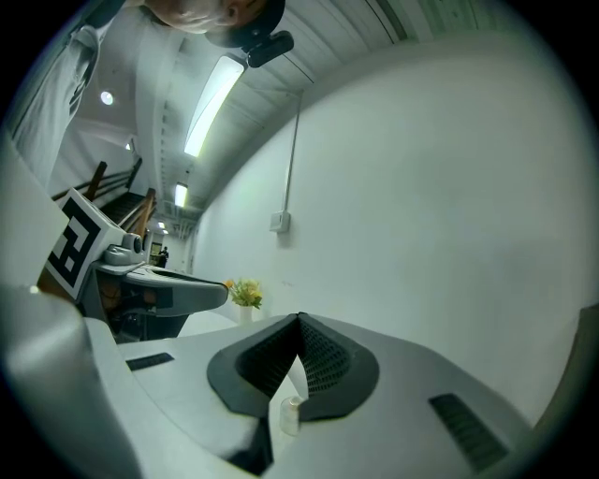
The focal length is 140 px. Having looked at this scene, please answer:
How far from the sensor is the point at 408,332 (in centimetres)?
24.6

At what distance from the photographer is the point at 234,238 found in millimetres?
1056

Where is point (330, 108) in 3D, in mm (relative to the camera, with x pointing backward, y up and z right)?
(-595, 706, 165)

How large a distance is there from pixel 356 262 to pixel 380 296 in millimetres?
112

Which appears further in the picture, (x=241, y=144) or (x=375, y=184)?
(x=241, y=144)

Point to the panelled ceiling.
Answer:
[309,57]

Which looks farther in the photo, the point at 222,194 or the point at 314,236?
the point at 222,194

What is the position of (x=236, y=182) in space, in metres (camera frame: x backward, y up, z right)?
(-1.369, 0.600, -0.678)

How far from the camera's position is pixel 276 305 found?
572mm

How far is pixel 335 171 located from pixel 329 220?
196mm

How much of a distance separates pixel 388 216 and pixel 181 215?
15.000 feet

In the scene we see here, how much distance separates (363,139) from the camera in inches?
17.19

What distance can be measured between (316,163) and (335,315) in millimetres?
600

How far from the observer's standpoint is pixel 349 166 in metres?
0.461

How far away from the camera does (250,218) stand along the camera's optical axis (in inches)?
36.19

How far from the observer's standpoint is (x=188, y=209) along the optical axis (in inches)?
112.46

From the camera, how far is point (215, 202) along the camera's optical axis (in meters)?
1.946

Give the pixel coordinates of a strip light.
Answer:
[213,104]

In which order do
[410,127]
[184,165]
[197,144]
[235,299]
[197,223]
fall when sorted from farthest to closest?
[197,223]
[184,165]
[197,144]
[235,299]
[410,127]
